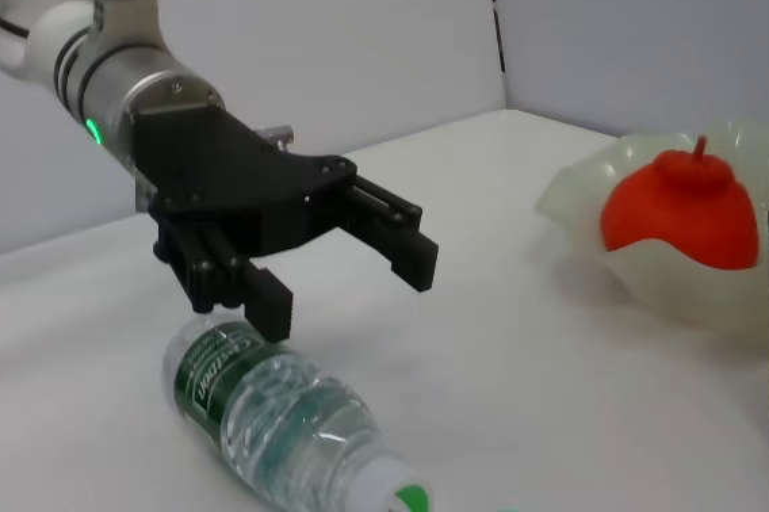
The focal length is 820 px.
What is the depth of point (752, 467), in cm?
33.9
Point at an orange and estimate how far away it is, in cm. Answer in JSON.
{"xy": [678, 214], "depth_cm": 47.3}
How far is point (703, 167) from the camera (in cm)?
47.5
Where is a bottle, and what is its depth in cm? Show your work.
Position in the image: (278, 417)
Opposite edges: (244, 484), (342, 385)
Span in the image = √((342 - 244)² + (484 - 385)²) = 139 px
Real span ≈ 6.2 cm
Distance = focal length × real span / span in the image = 820 × 6.2 / 139 = 36.6 cm
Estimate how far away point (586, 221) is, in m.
0.525
